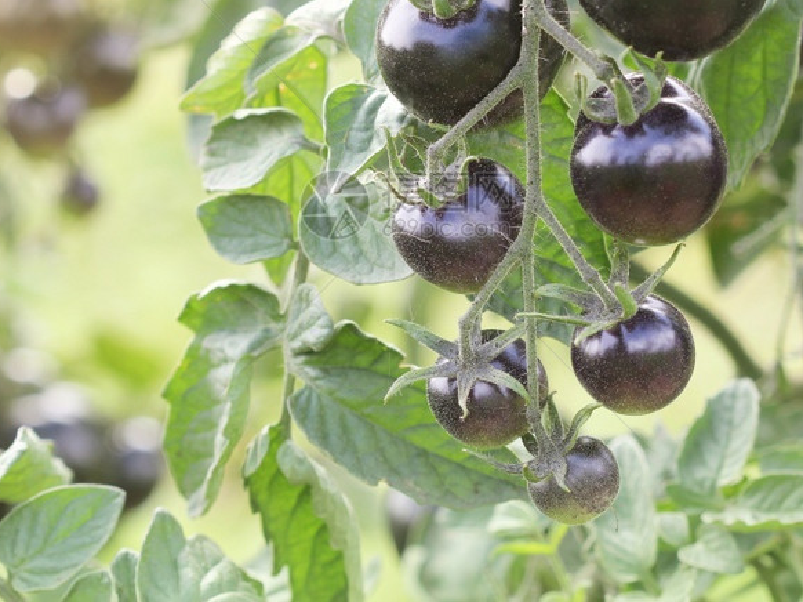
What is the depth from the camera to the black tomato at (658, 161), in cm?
76.7
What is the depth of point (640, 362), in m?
0.780
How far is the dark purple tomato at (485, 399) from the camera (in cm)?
78.0
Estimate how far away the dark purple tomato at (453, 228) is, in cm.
78.4
